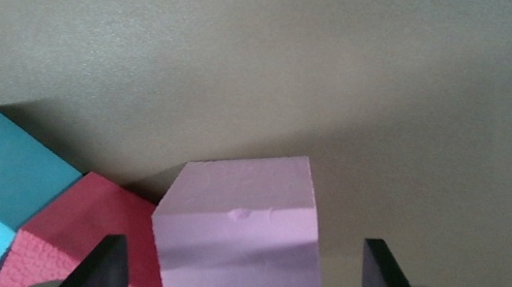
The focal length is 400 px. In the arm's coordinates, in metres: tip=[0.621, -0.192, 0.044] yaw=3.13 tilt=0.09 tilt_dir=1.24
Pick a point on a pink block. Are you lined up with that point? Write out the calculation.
Pink block: pixel (237, 227)
Spot straight below the gripper: (245, 258)
Gap right in the image ≈ -0.002 m
Gap up in the image ≈ 0.018 m
Image right, in the arm's axes = (cos(yaw), sin(yaw)) = (cos(3.13), sin(3.13)) = (-1.000, 0.012)
Image up, in the arm's axes = (-sin(yaw), cos(yaw)) = (-0.012, -1.000)
Move = gap right × image right + gap up × image up = -0.002 × (-1.000, 0.012) + 0.018 × (-0.012, -1.000) = (0.002, -0.018) m
Goal = tip + move = (0.621, -0.192) + (0.002, -0.018) = (0.623, -0.210) m
Length of the move = √(0.002² + (-0.018)²) = 0.018 m
Lined up (within 0.02 m)? 0.018 < 0.02, so yes
